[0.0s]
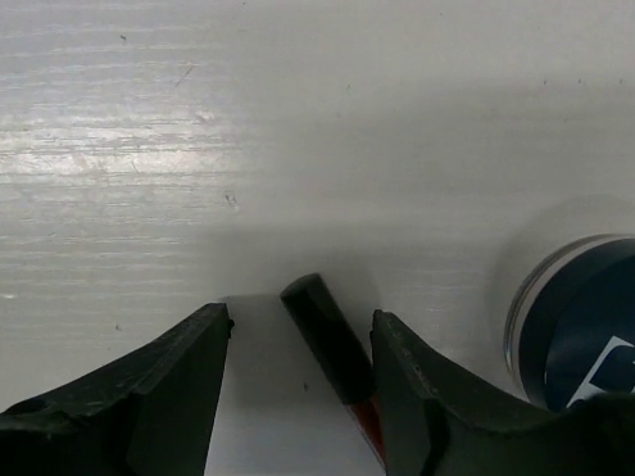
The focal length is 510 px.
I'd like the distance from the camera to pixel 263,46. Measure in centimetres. approximately 14.1cm
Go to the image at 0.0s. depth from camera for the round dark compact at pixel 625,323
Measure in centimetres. approximately 13.0cm
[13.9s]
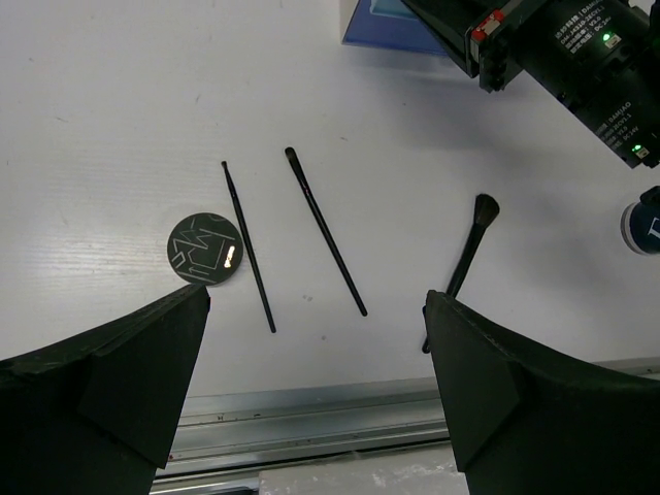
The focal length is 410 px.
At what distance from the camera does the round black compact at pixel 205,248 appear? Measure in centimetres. approximately 33.8cm
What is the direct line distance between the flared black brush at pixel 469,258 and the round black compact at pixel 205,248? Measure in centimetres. approximately 25.9cm
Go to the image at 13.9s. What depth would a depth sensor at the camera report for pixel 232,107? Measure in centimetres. approximately 38.0cm
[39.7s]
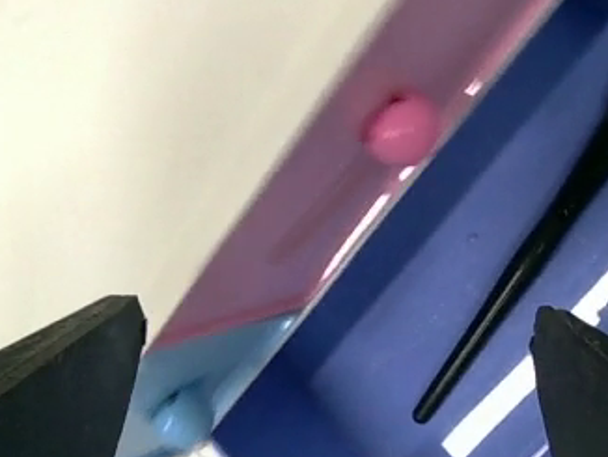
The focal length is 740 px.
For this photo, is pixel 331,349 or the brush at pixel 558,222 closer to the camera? the brush at pixel 558,222
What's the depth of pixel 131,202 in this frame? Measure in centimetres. approximately 17.8cm
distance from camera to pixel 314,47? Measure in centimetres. approximately 15.0cm
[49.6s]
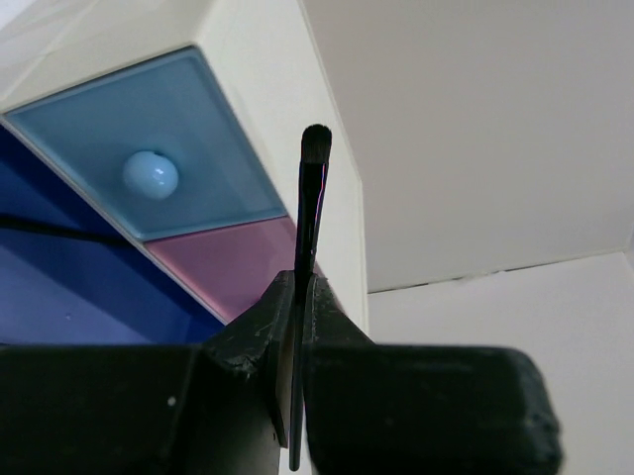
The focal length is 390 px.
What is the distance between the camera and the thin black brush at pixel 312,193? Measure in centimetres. approximately 12.9cm
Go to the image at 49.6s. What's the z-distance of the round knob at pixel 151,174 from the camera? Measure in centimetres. approximately 14.1cm
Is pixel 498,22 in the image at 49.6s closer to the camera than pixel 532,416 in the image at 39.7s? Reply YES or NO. NO
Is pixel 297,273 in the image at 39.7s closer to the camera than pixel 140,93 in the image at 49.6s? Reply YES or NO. NO
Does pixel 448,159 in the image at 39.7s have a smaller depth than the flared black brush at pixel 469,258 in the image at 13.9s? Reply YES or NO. YES
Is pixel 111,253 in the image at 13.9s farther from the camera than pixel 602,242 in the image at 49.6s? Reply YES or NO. NO
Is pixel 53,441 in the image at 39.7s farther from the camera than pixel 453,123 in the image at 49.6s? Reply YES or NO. NO
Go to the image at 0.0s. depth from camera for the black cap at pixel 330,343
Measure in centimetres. approximately 14.2cm
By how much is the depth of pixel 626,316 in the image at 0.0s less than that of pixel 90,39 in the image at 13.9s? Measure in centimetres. 22.8cm
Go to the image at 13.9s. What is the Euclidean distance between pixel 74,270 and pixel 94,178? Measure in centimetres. approximately 8.1cm
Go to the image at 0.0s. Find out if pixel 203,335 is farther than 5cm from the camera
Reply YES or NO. YES
